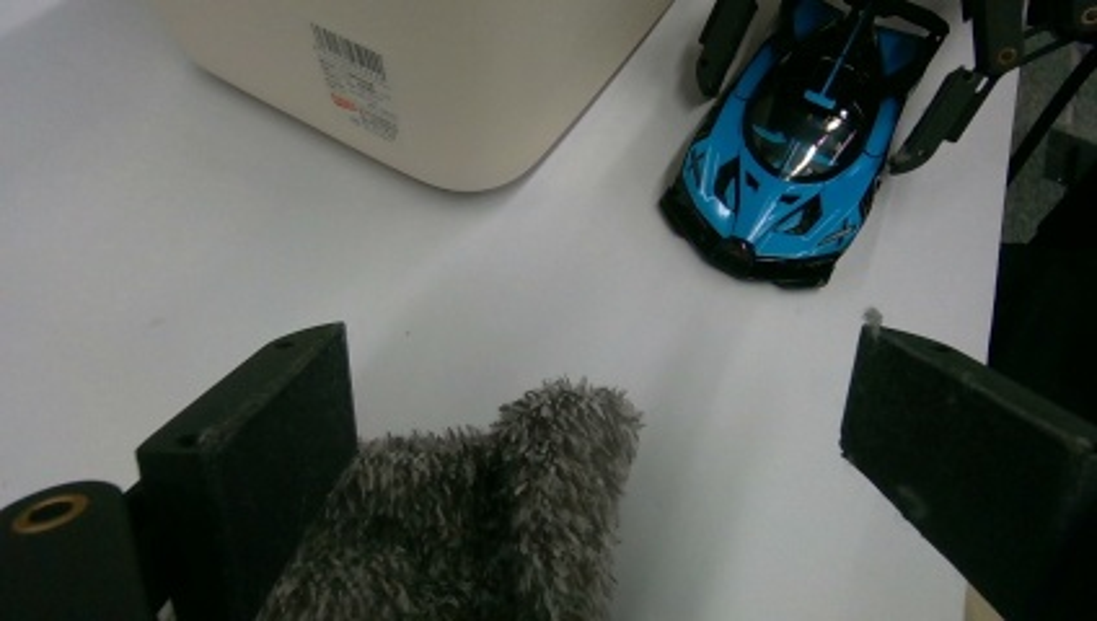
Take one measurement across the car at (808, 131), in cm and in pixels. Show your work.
Real span ~ 6.7 cm
Endpoints: (725, 88), (883, 170)
Span in pixels = sqrt((883 - 725)**2 + (170 - 88)**2) = 178 px
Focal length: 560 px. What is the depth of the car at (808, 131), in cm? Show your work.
Distance = focal length * real span / span in pixels = 560 * 6.7 / 178 = 21.1 cm
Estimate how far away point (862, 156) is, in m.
0.206
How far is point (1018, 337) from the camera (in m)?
0.292
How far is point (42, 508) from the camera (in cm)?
6.0
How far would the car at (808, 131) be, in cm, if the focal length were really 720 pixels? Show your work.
Distance = focal length * real span / span in pixels = 720 * 6.7 / 178 = 27.1 cm
